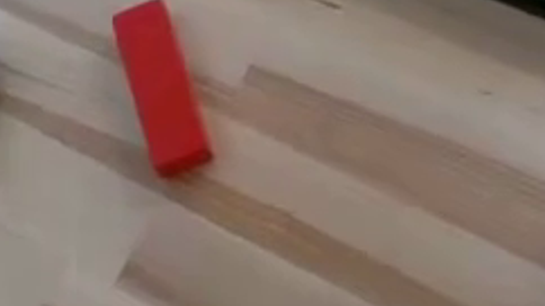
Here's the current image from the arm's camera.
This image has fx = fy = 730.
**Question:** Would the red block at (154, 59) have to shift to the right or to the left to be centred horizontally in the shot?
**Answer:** right

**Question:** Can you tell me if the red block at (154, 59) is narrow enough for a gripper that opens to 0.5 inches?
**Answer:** No.

